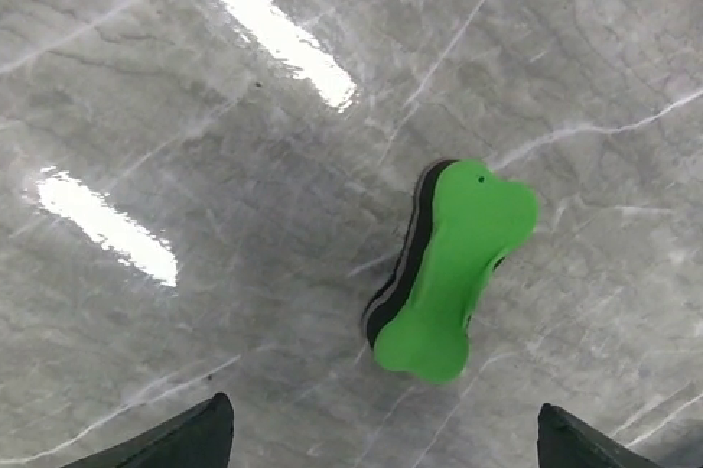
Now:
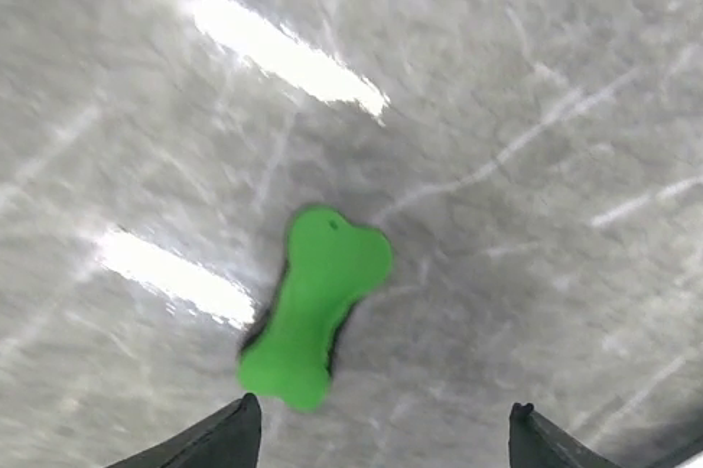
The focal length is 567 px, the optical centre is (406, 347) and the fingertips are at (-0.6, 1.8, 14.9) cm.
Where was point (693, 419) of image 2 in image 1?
out of view
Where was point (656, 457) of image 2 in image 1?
out of view
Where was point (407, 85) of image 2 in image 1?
[600, 9]
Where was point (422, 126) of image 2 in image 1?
[600, 57]
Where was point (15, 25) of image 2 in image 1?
out of view
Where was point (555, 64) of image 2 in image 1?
out of view
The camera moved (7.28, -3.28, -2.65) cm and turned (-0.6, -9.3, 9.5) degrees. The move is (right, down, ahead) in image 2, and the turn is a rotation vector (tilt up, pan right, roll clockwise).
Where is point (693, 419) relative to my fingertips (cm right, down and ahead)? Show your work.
In image 1: out of view, so can't triangulate
Estimated depth ~ 26.4 cm
Right of the camera = (x - centre x) * depth / focal length = (693 - 406) * 26.4 / 567 = 13.4 cm
Down from the camera = (y - centre y) * depth / focal length = (419 - 347) * 26.4 / 567 = 3.4 cm
Offset = (right, down, depth) - fingertips = (13.4, 3.4, 26.4) - (-0.6, 1.8, 14.9) = (14.0, 1.6, 11.5) cm
Is that point where the fingertips would close? no
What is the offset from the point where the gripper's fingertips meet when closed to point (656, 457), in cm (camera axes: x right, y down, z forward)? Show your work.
In image 1: out of view, so can't triangulate
Estimated depth ~ 26.9 cm
Right of the camera = (x - centre x) * depth / focal length = (656 - 406) * 26.9 / 567 = 11.9 cm
Down from the camera = (y - centre y) * depth / focal length = (457 - 347) * 26.9 / 567 = 5.2 cm
Offset = (right, down, depth) - fingertips = (11.9, 5.2, 26.9) - (-0.6, 1.8, 14.9) = (12.5, 3.4, 12.0) cm
Is that point where the fingertips would close? no
